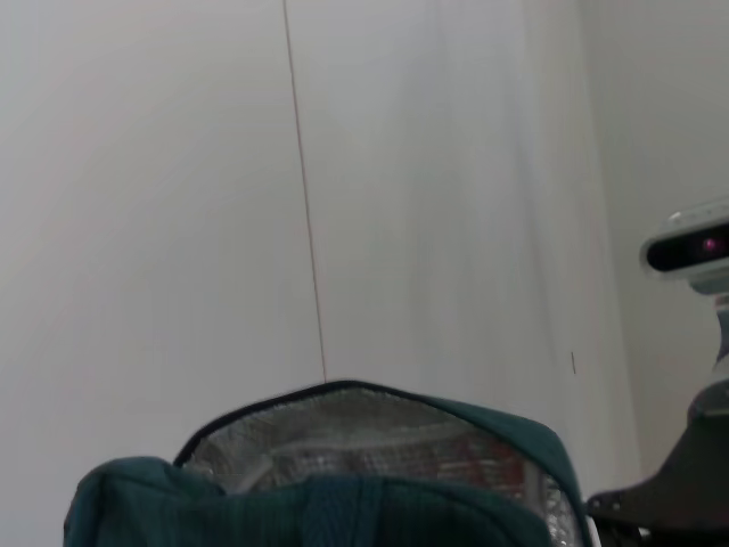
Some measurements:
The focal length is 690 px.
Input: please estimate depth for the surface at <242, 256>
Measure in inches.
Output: about 24.4 inches
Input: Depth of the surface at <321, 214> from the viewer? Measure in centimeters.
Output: about 72.3 centimeters
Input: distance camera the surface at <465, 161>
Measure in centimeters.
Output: about 102.0 centimeters
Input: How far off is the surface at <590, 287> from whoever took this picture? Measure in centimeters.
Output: about 144.3 centimeters
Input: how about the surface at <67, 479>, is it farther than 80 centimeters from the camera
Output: nope
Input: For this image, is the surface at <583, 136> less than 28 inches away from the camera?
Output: nope
